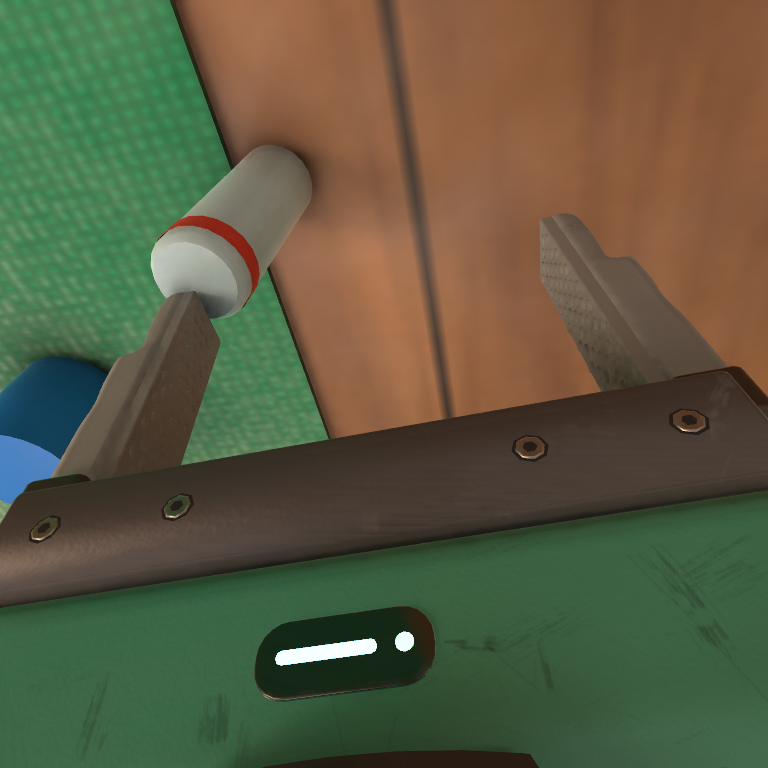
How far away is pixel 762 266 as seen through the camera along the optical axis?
232 mm

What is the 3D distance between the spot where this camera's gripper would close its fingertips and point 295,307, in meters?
0.104

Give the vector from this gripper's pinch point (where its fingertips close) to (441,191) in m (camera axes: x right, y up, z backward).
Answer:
(0.028, 0.048, -0.056)

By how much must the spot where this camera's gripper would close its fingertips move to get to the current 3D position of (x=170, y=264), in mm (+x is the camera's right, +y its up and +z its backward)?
(-57, 5, 6)

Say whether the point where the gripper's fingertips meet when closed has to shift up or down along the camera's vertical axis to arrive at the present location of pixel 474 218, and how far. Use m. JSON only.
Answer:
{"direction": "up", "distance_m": 0.039}

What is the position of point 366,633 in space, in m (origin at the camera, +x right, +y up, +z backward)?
(-0.002, -0.026, -0.056)

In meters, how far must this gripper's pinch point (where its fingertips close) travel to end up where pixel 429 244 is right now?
0.081

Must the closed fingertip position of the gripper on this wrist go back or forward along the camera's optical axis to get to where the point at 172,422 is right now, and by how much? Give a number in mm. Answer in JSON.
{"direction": "back", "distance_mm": 31}

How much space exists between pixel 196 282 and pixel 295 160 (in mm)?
78

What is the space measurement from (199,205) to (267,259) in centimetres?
2.6

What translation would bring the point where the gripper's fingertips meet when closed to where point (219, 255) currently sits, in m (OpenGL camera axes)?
(-0.042, 0.006, 0.010)

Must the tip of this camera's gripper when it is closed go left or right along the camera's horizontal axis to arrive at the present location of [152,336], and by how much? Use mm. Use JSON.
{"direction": "left", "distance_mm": 57}

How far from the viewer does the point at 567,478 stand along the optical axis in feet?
0.222

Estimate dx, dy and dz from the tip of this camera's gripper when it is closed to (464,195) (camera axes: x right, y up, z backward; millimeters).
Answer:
(37, 47, -57)

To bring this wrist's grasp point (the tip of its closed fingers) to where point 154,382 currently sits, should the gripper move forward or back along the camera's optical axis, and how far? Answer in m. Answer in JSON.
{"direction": "back", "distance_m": 0.035}

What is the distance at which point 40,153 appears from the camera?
213 millimetres

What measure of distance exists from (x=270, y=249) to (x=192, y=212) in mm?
26

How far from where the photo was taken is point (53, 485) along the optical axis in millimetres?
100

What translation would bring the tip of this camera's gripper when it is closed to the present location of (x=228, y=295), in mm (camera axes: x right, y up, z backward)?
(-42, -4, 2)

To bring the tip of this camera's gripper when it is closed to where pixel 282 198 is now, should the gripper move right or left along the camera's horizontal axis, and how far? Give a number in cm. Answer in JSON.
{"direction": "left", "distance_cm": 3.1}
